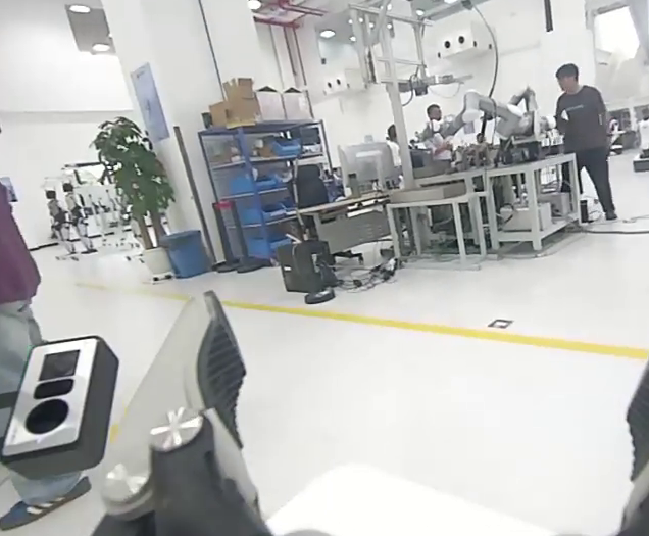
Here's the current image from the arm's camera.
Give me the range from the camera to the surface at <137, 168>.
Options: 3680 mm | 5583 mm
5583 mm
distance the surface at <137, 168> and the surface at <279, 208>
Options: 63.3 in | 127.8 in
63.3 in
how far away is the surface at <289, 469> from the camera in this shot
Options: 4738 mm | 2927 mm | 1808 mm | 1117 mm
1808 mm
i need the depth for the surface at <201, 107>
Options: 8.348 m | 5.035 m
5.035 m
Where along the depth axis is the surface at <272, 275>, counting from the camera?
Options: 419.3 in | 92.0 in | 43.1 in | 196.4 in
196.4 in
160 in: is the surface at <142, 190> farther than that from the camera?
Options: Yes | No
Yes
